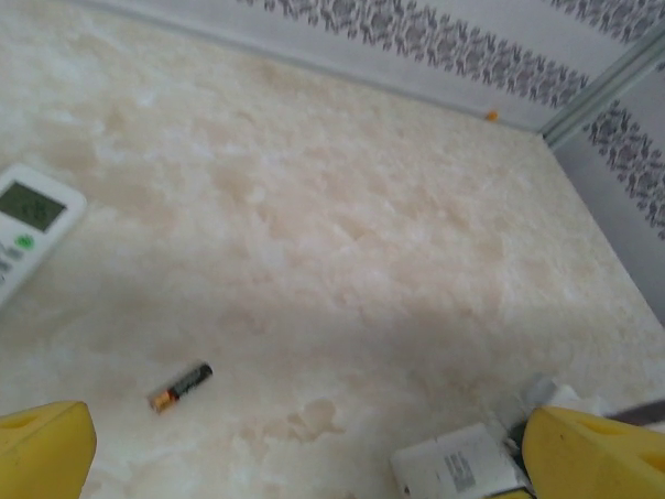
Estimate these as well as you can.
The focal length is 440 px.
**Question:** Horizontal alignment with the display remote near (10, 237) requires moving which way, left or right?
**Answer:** Left.

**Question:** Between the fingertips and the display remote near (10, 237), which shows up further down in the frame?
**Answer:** The fingertips.

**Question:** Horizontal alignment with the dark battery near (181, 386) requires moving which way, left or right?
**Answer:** Left.

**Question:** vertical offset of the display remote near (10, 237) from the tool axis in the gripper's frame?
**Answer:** Down 2.9cm.

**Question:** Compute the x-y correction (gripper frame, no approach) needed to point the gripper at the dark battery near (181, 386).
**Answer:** Left 8.2cm; down 11.8cm.

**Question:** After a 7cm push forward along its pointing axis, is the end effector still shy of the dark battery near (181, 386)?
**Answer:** Yes.

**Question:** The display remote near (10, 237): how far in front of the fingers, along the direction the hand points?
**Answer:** 18.1cm.

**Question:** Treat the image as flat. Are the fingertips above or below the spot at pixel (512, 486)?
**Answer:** Above.

